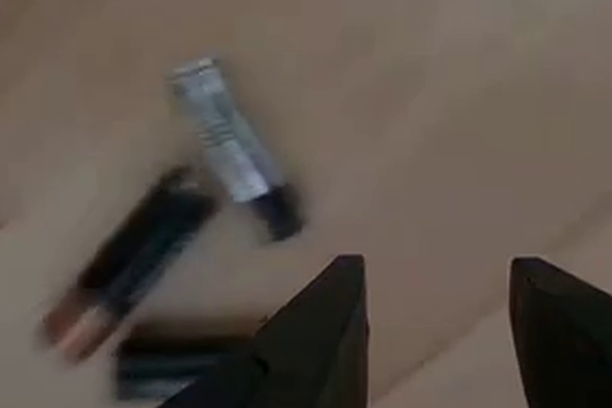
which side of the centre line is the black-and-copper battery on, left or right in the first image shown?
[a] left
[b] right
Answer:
[a]
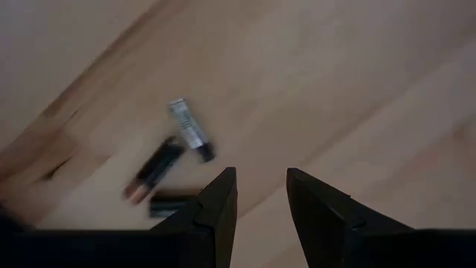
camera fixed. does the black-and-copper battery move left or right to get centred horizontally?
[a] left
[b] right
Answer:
[b]
